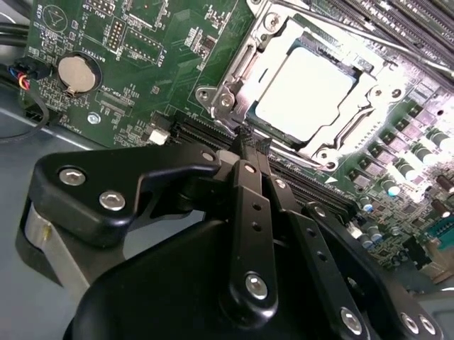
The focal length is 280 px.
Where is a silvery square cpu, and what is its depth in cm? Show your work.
Position in the image: (305, 91)
Endpoints: (283, 131), (328, 62)
Size in pixels = √((328 − 283)² + (131 − 62)²) = 82 px
True size ≈ 4.3 cm
Depth = focal length × true size ÷ size in pixels = 280 × 4.3 ÷ 82 = 14.7 cm
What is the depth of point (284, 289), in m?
0.075
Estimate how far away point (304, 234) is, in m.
0.089
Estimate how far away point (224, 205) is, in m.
0.111
